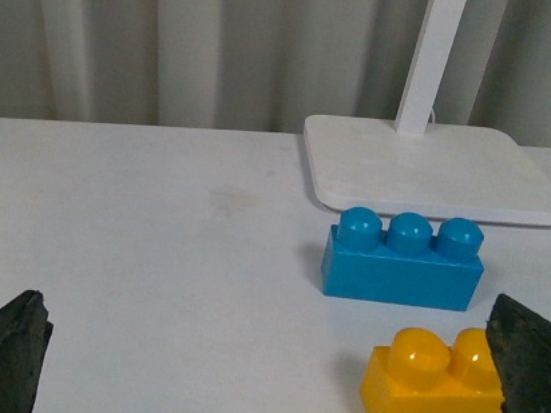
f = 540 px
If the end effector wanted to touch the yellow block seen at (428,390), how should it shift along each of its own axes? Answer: right: 9.5 centimetres, down: 13.7 centimetres, forward: 10.1 centimetres
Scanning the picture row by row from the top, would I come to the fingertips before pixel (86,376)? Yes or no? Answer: yes
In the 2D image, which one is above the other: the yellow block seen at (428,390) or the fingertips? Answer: the fingertips
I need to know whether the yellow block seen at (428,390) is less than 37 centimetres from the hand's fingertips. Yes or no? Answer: yes
